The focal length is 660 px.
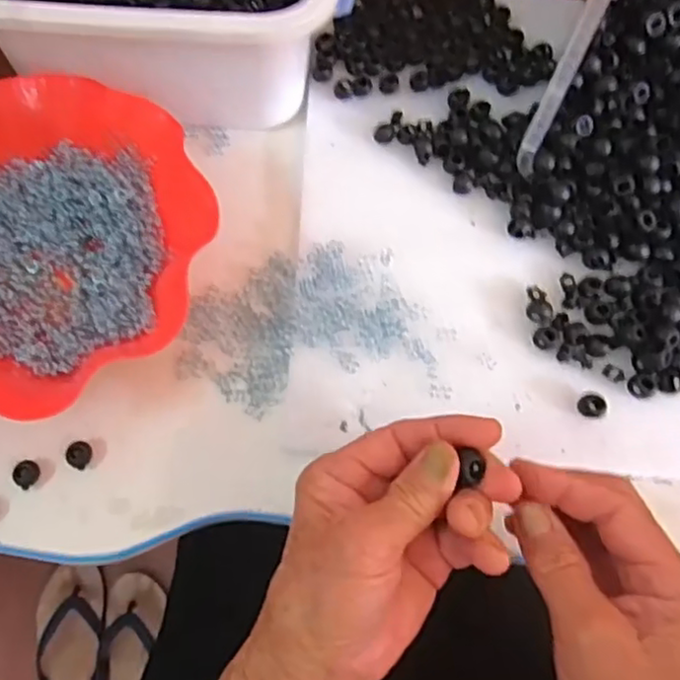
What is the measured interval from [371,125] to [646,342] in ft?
0.752

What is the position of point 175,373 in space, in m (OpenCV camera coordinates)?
(-0.106, 0.021, 0.416)

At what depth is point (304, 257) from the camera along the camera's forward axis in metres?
0.438

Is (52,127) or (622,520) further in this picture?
(52,127)

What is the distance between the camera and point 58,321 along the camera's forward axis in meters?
0.414

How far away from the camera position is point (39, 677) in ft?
2.947

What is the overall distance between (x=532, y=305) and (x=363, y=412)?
0.130 meters

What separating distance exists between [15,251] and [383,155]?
26.5 centimetres

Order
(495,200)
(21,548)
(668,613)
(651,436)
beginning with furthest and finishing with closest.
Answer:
(495,200) → (651,436) → (21,548) → (668,613)

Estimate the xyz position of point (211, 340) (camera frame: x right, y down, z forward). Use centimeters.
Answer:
(-8.4, 0.0, 42.5)

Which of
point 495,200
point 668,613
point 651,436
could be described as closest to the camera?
point 668,613

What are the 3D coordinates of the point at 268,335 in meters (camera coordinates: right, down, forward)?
(-0.047, -0.004, 0.424)

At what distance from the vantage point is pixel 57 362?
0.389 metres

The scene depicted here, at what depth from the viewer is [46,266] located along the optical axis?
0.429 m

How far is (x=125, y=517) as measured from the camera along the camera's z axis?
1.267 feet

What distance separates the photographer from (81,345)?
393 mm

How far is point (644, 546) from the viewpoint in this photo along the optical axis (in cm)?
29.4

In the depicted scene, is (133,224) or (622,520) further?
(133,224)

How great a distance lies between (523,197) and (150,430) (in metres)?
0.293

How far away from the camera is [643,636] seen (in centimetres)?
28.2

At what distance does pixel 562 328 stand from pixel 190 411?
237 mm

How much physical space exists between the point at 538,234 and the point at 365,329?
139 millimetres

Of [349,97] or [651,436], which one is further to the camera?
[349,97]
